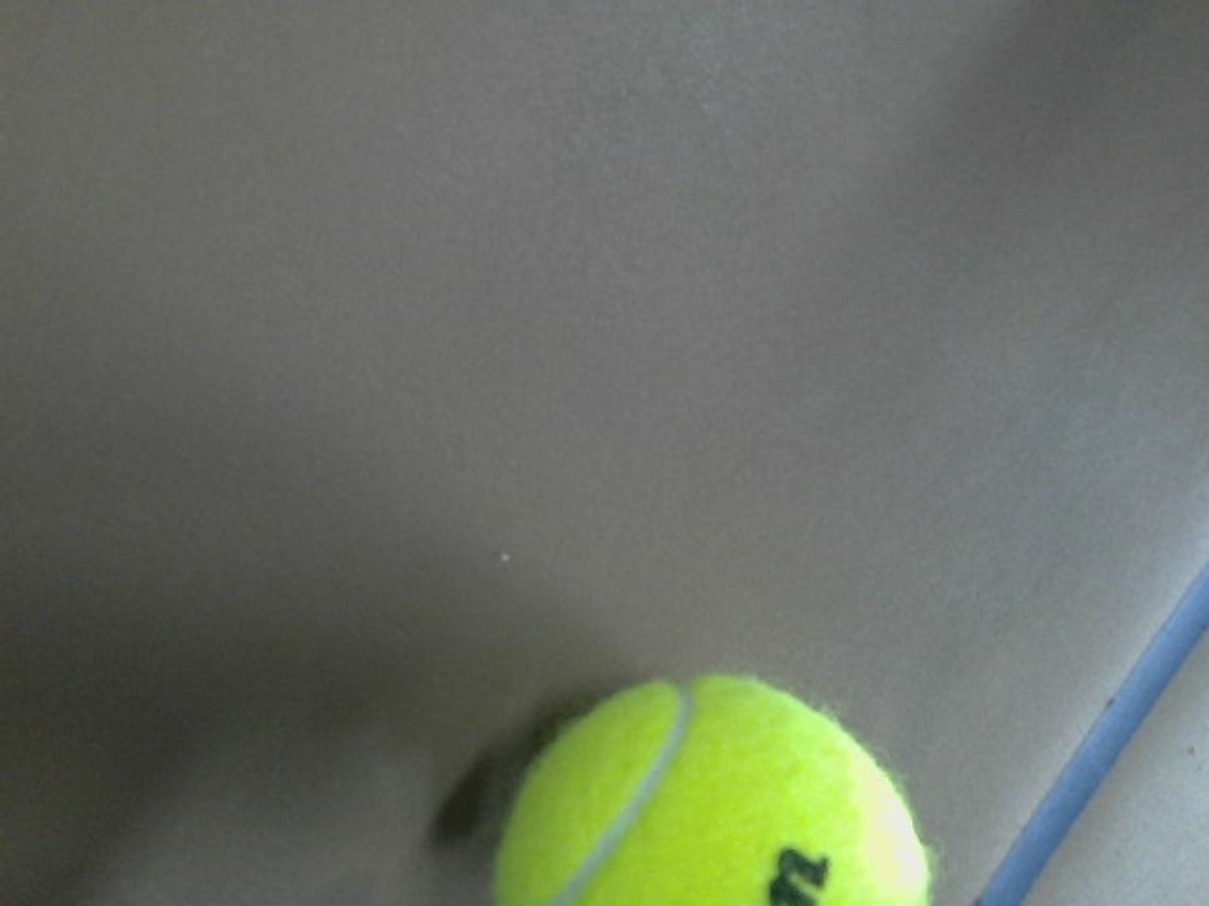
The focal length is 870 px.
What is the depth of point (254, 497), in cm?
15.1
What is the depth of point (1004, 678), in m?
0.18
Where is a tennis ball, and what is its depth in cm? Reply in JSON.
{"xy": [711, 791], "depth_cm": 12.0}
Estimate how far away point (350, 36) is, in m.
0.15
